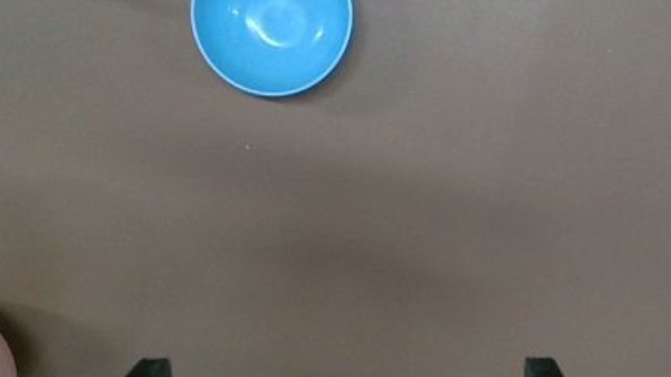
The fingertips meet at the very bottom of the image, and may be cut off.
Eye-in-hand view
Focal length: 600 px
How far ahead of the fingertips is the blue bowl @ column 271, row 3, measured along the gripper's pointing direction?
37.5 centimetres

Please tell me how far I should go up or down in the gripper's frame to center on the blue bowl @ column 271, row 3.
15.5 centimetres up

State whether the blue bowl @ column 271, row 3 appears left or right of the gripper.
left

